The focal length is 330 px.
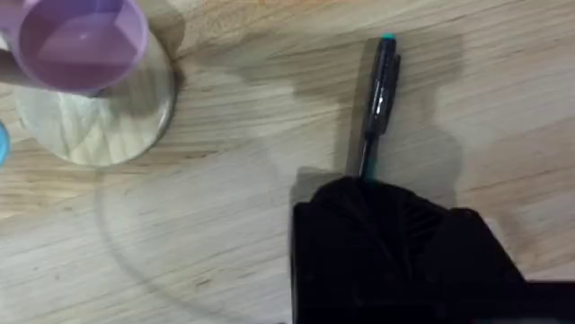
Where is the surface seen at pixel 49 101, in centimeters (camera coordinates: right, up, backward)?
(-14.6, 4.0, -20.3)

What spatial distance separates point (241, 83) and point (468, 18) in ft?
0.470

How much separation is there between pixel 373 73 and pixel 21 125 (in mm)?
229

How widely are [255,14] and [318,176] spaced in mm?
108

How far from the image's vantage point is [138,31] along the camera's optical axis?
0.160 m

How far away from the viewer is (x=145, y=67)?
0.198 meters

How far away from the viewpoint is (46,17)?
0.135 m

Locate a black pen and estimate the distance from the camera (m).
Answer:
[379, 90], 0.208 m

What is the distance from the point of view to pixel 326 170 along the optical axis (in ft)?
0.693

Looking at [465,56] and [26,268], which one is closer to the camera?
[465,56]

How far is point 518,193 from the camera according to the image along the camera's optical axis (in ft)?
0.685

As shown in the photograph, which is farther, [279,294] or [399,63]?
[279,294]

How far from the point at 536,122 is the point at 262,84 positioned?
0.172m

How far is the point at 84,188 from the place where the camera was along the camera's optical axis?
0.218m

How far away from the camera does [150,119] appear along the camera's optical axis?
20.3 centimetres

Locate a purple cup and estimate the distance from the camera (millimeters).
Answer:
(85, 40), 165 millimeters

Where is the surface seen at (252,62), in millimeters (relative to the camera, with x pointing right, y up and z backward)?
(-21, 64, -204)

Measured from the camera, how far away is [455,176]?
209 mm

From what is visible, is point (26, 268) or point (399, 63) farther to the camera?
point (26, 268)
